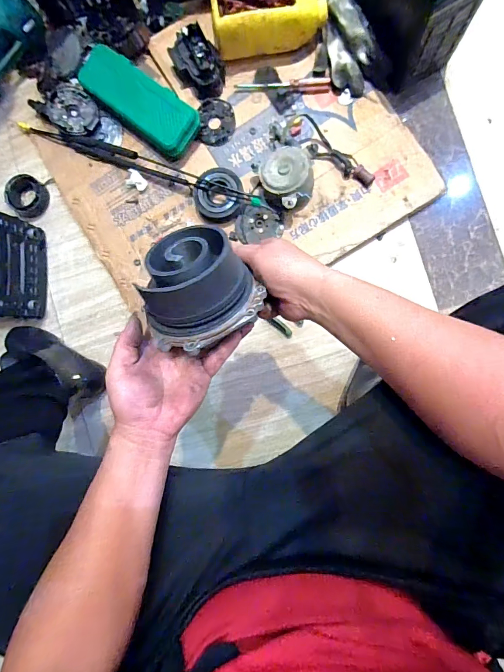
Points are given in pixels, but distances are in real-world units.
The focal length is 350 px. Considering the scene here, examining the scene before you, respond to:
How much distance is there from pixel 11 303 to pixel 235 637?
72.6 centimetres

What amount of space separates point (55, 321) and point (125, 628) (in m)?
0.68

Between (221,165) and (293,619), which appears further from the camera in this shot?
(221,165)

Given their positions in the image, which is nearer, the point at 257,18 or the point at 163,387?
the point at 163,387

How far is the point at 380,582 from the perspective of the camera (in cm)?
32.1

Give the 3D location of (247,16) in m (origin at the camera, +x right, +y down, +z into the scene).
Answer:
(-0.009, -0.621, 0.672)

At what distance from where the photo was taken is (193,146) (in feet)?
2.53

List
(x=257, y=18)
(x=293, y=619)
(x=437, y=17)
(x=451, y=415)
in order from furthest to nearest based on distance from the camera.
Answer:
(x=257, y=18), (x=437, y=17), (x=293, y=619), (x=451, y=415)

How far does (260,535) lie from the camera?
347 millimetres

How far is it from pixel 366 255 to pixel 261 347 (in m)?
0.29

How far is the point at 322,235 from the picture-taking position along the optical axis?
28.77 inches

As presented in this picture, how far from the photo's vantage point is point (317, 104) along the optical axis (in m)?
0.74

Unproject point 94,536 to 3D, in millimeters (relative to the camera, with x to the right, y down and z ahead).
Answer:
(-137, 174, 300)

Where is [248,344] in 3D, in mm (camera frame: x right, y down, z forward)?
(-8, 20, 767)

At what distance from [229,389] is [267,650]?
49.4cm

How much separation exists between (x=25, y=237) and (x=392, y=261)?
0.79 meters

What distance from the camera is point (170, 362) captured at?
360 mm

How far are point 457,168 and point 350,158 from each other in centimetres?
22.3

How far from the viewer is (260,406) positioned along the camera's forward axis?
2.476 feet

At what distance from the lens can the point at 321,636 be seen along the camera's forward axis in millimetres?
276

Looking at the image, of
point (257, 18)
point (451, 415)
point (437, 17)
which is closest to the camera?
point (451, 415)

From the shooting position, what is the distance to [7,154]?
2.817ft
